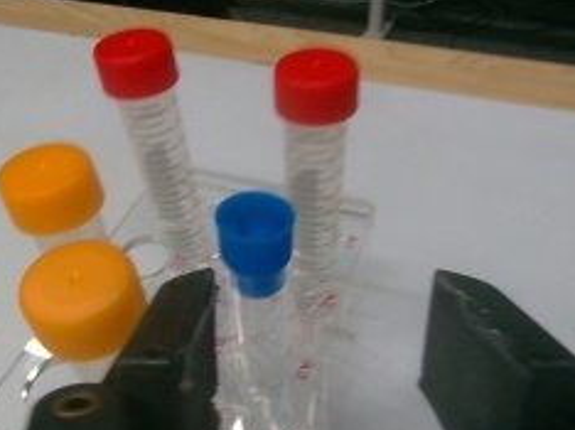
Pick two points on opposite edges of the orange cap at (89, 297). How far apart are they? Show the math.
Real span ≈ 2.0 cm
Edges: (28, 320), (139, 280)
Apparent span = √((139 - 28)² + (320 - 280)²) = 118 px
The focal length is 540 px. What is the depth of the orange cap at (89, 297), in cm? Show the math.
Distance from the camera = focal length × real span / apparent span = 540 × 2.0 / 118 = 9.2 cm
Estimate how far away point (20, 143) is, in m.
0.331
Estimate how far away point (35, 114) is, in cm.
35.2
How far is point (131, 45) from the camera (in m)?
0.137
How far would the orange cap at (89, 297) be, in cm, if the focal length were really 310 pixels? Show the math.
Distance from the camera = focal length × real span / apparent span = 310 × 2.0 / 118 = 5.3 cm
